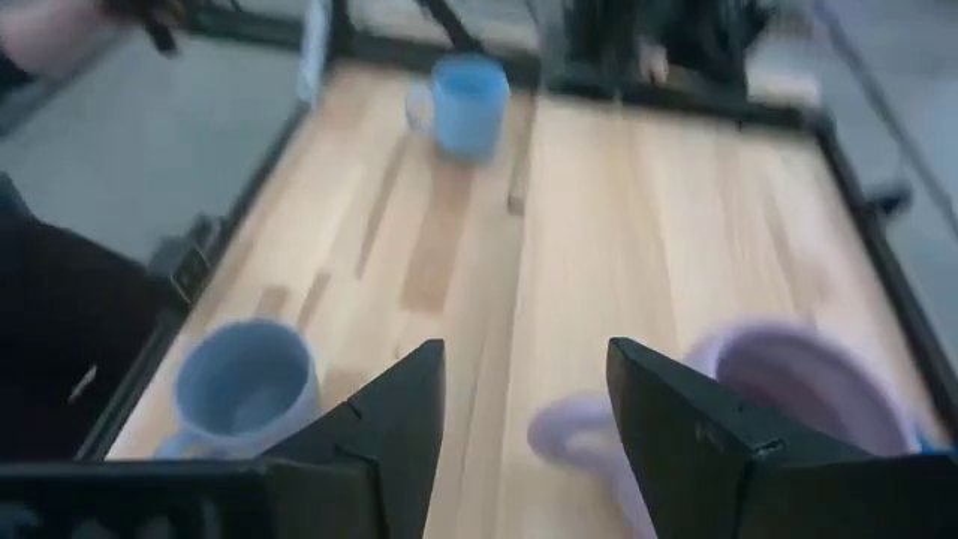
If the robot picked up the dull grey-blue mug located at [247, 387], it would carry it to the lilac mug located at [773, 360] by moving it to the right in the frame.
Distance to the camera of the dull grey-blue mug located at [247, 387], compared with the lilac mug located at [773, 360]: farther.
